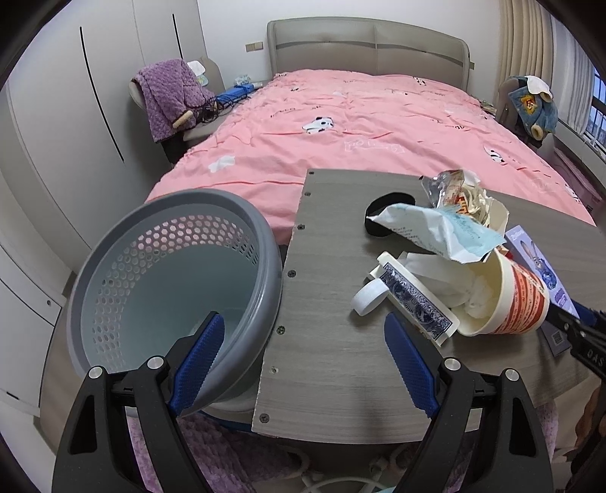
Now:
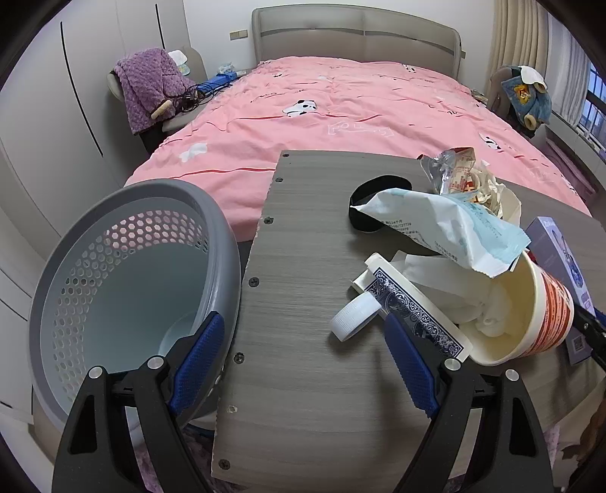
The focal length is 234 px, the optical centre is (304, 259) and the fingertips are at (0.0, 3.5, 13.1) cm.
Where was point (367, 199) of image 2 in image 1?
[379, 211]
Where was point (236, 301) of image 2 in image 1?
[279, 289]
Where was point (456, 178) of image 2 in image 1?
[449, 194]
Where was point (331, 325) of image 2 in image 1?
[352, 304]
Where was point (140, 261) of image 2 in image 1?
[173, 262]
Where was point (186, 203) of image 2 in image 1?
[228, 210]
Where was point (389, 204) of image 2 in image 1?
[395, 216]
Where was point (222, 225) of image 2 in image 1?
[267, 229]
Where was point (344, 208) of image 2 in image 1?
[361, 218]
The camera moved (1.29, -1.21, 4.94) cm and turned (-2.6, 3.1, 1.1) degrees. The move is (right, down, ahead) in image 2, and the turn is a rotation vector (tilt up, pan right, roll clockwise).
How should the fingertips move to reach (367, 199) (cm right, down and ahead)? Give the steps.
In image 1: (379, 211)
Lens distortion: small
Corrected for the turn = (379, 211) rotated by (2.6, -3.1, -1.1) degrees = (365, 199)
Shift in x = 365 - 367 = -2 px, too small to triangulate
Estimated depth ~ 17.9 cm
Right of the camera ~ 5.1 cm
Down from the camera ~ -4.8 cm
From the fingertips = (right, down, depth) - fingertips = (5.1, -4.8, 17.9) - (0.0, 3.5, 13.1) = (5.1, -8.3, 4.8) cm
Would the fingertips close on that exact spot? no
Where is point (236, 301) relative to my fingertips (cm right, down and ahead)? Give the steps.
In image 1: (279, 289)
Lens distortion: too large to triangulate
Estimated depth ~ 14.0 cm
Right of the camera ~ -4.3 cm
Down from the camera ~ 2.6 cm
From the fingertips = (right, down, depth) - fingertips = (-4.3, 2.6, 14.0) - (0.0, 3.5, 13.1) = (-4.3, -0.9, 0.9) cm
Would the fingertips close on that exact spot? maybe
